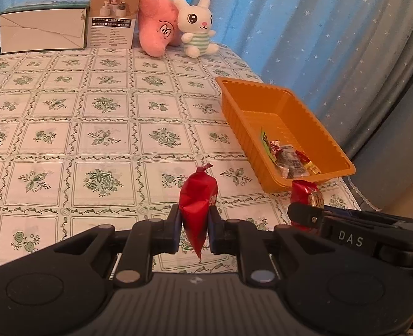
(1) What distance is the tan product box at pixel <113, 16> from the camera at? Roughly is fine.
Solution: roughly 49 centimetres
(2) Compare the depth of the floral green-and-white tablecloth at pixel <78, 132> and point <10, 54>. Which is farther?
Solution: point <10, 54>
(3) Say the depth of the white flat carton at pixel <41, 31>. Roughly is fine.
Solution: roughly 41 centimetres
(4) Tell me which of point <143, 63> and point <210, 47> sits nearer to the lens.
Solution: point <143, 63>
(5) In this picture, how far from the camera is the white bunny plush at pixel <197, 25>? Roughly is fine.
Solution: roughly 56 centimetres
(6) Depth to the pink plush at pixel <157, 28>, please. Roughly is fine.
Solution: roughly 55 centimetres
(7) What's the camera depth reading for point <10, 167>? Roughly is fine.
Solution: roughly 25 centimetres
